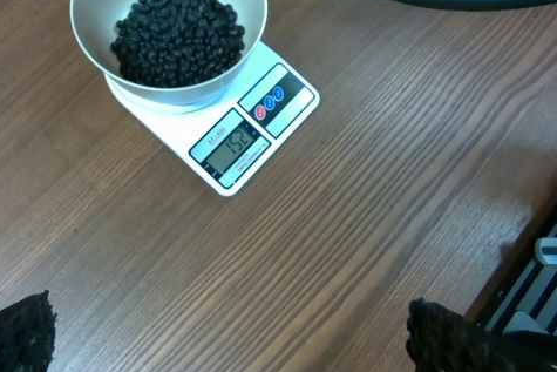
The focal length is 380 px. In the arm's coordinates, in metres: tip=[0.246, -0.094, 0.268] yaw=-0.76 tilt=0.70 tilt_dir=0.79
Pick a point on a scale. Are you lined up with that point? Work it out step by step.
Scale: pixel (256, 123)
Spot straight below the gripper: (232, 286)
Offset right in the image ≈ 0.021 m
Offset up in the image ≈ 0.161 m
Image right, in the arm's axes = (cos(yaw), sin(yaw)) = (cos(-0.76), sin(-0.76)) = (0.725, -0.689)
Image up, in the arm's axes = (-sin(yaw), cos(yaw)) = (0.689, 0.725)
Move = offset right · image right + offset up · image up = 0.021 · (0.725, -0.689) + 0.161 · (0.689, 0.725) = (0.126, 0.102) m
Target = tip + move = (0.246, -0.094) + (0.126, 0.102) = (0.372, 0.008) m
Distance to move = √(0.126² + 0.102²) = 0.162 m
Lined up (within 0.02 m)? 0.162 ≥ 0.02, so no
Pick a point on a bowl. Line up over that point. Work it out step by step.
Bowl: pixel (92, 41)
Spot straight below the gripper: (232, 286)
Offset right in the image ≈ -0.130 m
Offset up in the image ≈ 0.211 m
Image right, in the arm's axes = (cos(yaw), sin(yaw)) = (cos(-0.76), sin(-0.76)) = (0.725, -0.689)
Image up, in the arm's axes = (-sin(yaw), cos(yaw)) = (0.689, 0.725)
Move = offset right · image right + offset up · image up = -0.130 · (0.725, -0.689) + 0.211 · (0.689, 0.725) = (0.051, 0.243) m
Target = tip + move = (0.246, -0.094) + (0.051, 0.243) = (0.297, 0.149) m
Distance to move = √(0.051² + 0.243²) = 0.248 m
Lined up to begin with (within 0.02 m)? 0.248 ≥ 0.02, so no
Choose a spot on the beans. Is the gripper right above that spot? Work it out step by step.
Beans: pixel (176, 35)
Spot straight below the gripper: (232, 286)
Offset right in the image ≈ -0.057 m
Offset up in the image ≈ 0.229 m
Image right, in the arm's axes = (cos(yaw), sin(yaw)) = (cos(-0.76), sin(-0.76)) = (0.725, -0.689)
Image up, in the arm's axes = (-sin(yaw), cos(yaw)) = (0.689, 0.725)
Move = offset right · image right + offset up · image up = -0.057 · (0.725, -0.689) + 0.229 · (0.689, 0.725) = (0.116, 0.205) m
Target = tip + move = (0.246, -0.094) + (0.116, 0.205) = (0.362, 0.111) m
Distance to move = √(0.116² + 0.205²) = 0.236 m
Lined up (within 0.02 m)? 0.236 ≥ 0.02, so no
